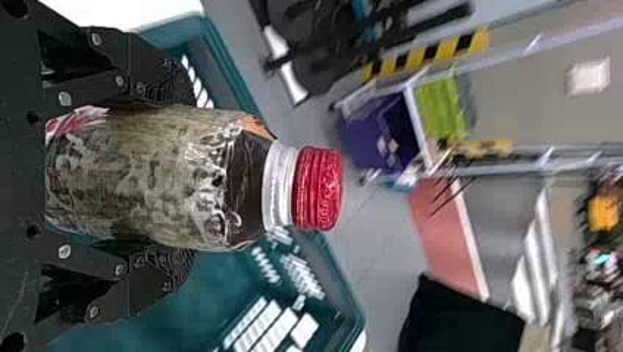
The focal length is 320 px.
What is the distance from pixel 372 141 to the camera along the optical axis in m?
1.813

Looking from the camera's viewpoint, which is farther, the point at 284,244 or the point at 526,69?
the point at 526,69

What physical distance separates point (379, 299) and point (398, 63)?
1601 millimetres

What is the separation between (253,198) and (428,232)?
259.4 cm

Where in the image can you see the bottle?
[157,176]

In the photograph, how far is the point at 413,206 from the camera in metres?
2.523

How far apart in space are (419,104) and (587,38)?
77.5cm

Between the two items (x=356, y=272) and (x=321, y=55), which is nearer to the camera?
(x=321, y=55)

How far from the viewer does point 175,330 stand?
51.3 centimetres

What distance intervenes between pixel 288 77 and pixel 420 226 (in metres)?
1.616

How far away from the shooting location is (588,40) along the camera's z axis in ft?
4.750

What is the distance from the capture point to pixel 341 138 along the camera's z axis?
2.050 metres

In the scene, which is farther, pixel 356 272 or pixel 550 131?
pixel 356 272

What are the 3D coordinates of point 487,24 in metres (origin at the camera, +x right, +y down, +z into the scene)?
(0.931, -0.801, 1.673)

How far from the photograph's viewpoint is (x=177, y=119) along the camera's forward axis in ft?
0.486

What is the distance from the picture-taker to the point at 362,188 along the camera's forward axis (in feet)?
6.979

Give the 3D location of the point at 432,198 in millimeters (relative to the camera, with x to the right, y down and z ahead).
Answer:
(912, 181, 2394)

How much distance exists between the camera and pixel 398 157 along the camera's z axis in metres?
1.985
